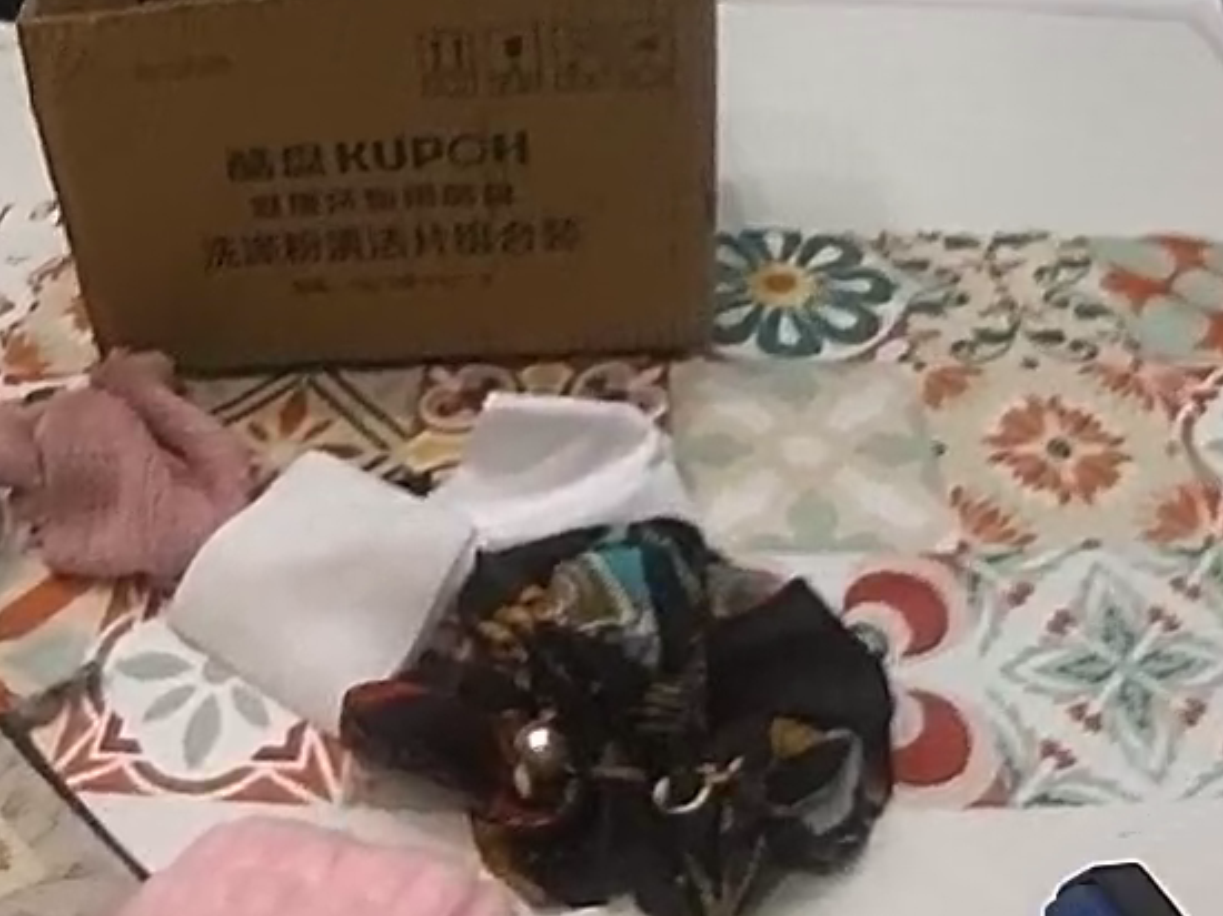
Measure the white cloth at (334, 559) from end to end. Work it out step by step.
True span ≈ 7.2 cm
Edges: (252, 683), (386, 483)
Apparent span = √((386 - 252)² + (683 - 483)²) = 241 px
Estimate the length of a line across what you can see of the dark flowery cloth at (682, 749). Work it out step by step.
True span ≈ 12.5 cm
Edges: (470, 578), (830, 869)
Apparent span = √((830 - 470)² + (869 - 578)²) = 463 px
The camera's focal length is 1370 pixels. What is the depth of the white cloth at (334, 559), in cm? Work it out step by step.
Distance = focal length × true span / apparent span = 1370 × 7.2 / 241 = 40.9 cm
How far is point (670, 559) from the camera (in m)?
0.333
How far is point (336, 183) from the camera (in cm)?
45.3
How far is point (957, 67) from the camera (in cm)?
66.6
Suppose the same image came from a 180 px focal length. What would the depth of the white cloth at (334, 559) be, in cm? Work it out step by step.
Distance = focal length × true span / apparent span = 180 × 7.2 / 241 = 5.4 cm
